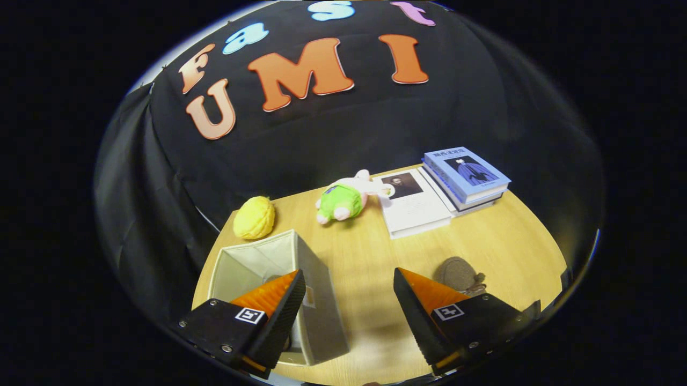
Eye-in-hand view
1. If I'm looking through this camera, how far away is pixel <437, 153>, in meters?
That's 0.493 meters.
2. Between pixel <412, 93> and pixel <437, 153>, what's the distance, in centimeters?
I get 31.1 centimeters.
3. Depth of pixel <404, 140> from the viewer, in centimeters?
About 66.6 centimeters from the camera.
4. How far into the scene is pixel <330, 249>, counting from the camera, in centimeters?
Depth: 42.5 centimeters.
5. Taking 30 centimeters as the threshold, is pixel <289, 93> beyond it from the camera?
Yes.
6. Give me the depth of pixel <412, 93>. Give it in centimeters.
Maybe 53.2 centimeters.
